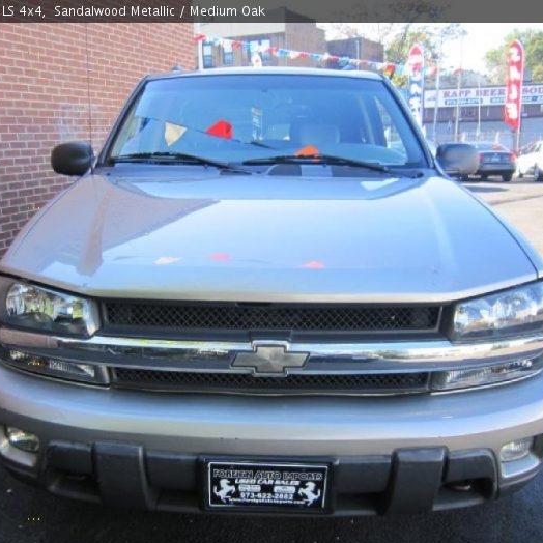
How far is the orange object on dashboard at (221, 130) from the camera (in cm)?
312.7
